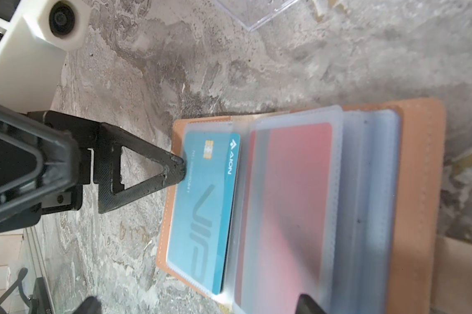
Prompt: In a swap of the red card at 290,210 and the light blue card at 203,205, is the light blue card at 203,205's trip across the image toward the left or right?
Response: right

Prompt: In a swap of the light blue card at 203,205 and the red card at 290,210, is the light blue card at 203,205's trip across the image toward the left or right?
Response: right

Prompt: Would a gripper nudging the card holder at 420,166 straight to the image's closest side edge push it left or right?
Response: right

